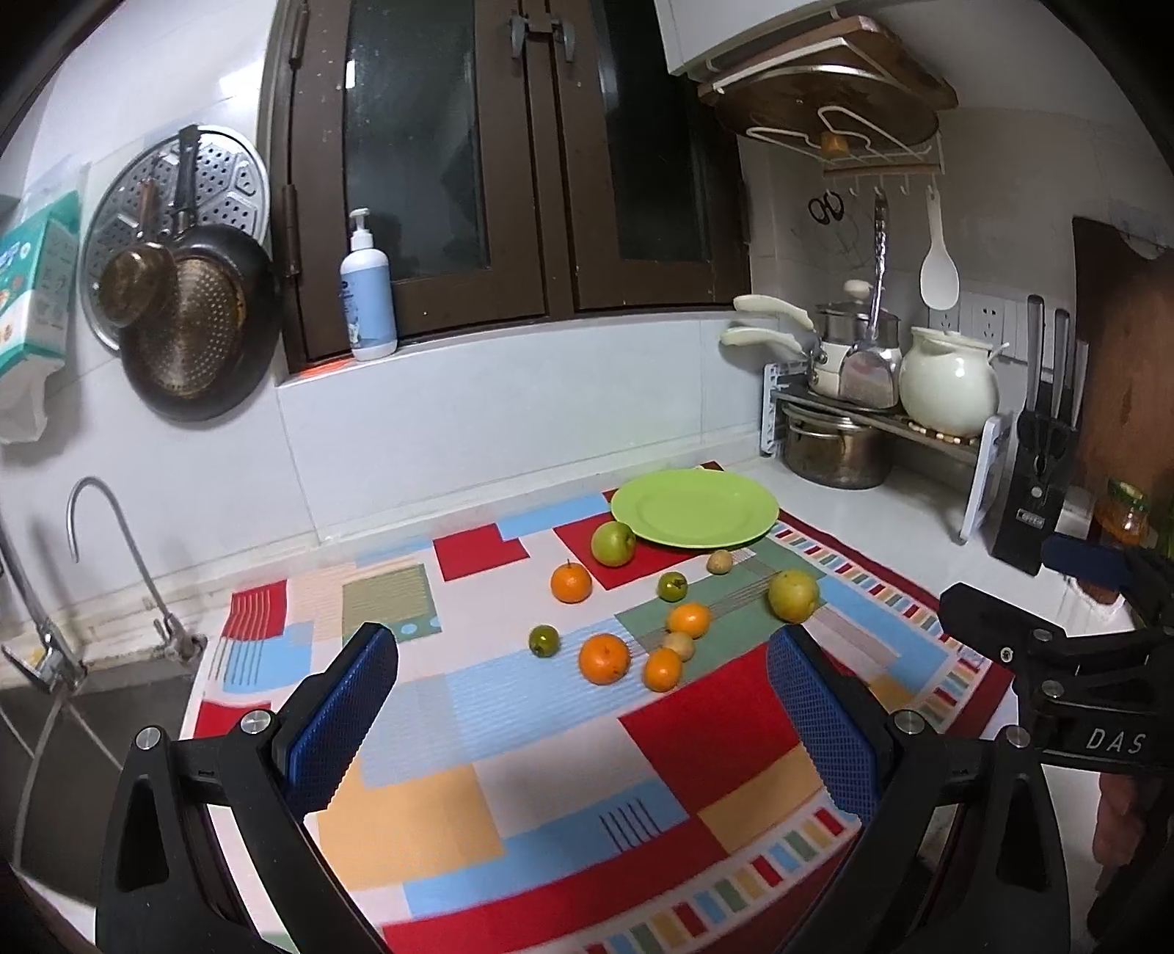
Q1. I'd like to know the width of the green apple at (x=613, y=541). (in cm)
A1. Looks like 4.8 cm.

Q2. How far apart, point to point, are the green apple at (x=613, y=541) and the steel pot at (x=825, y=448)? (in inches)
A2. Around 14.9 in, point to point.

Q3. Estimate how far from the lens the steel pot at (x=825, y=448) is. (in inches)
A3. Its depth is about 23.9 in.

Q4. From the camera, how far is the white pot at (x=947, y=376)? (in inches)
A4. 16.0 in or so.

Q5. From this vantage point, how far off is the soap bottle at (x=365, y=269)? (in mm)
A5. It's 422 mm away.

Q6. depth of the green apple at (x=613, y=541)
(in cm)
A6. I'd say 47.7 cm.

